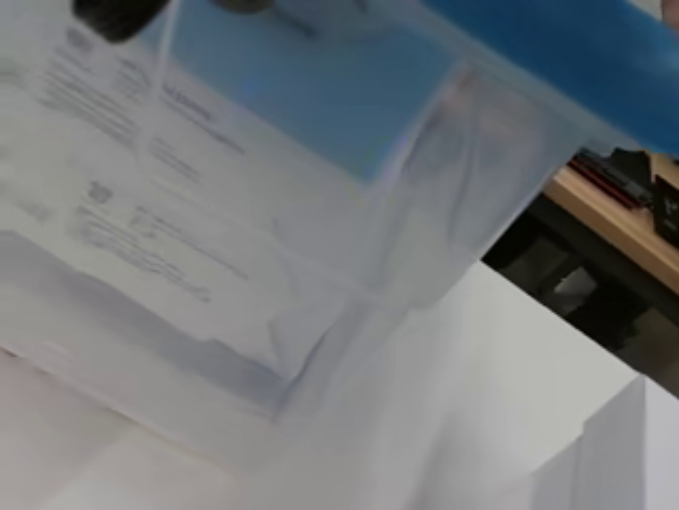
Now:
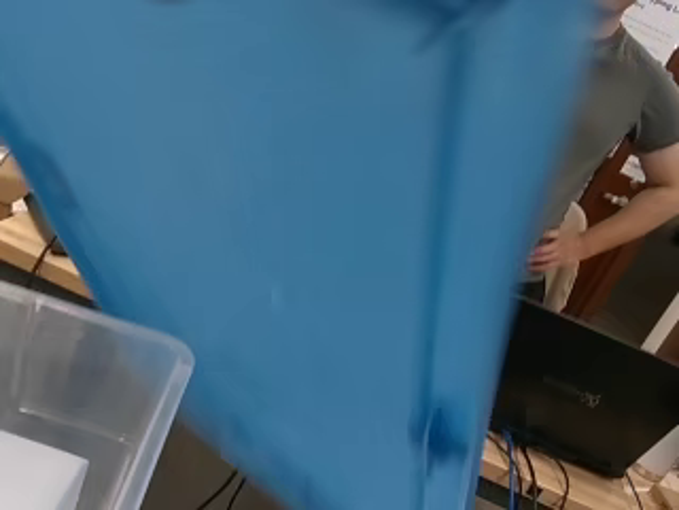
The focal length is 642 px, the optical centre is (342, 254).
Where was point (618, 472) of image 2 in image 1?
out of view
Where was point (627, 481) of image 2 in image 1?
out of view
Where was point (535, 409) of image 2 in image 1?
out of view
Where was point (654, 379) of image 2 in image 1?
out of view
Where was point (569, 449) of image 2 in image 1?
out of view
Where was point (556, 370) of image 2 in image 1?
out of view
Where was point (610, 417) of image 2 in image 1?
out of view
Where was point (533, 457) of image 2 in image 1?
out of view
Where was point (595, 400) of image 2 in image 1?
out of view
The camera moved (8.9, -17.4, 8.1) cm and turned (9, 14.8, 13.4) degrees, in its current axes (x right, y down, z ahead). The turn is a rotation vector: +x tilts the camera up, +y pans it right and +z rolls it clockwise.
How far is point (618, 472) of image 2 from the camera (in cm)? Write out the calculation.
Match in image 1: out of view, so can't triangulate
Depth ≈ 106.8 cm
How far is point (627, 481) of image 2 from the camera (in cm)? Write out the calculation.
Match in image 1: out of view, so can't triangulate
Depth ≈ 109.6 cm
